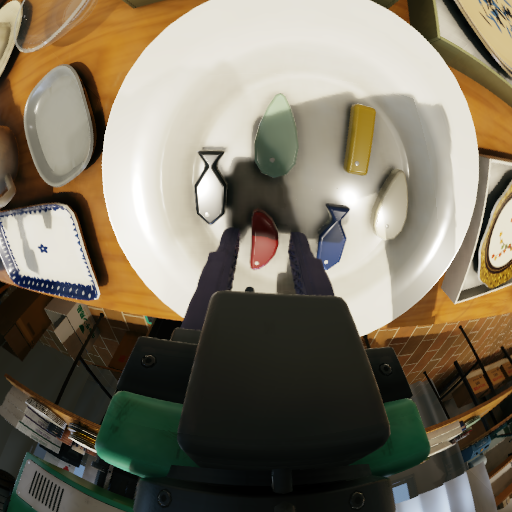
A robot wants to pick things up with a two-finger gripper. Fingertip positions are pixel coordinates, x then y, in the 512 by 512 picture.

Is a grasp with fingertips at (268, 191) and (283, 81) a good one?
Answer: Yes

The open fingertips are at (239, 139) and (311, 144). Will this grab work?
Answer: Yes

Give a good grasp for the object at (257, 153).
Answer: [[237, 136], [313, 137]]

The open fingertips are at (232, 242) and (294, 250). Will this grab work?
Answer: Yes

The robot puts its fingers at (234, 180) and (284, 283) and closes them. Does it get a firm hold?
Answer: No

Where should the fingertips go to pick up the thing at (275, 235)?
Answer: [[236, 236], [293, 240]]

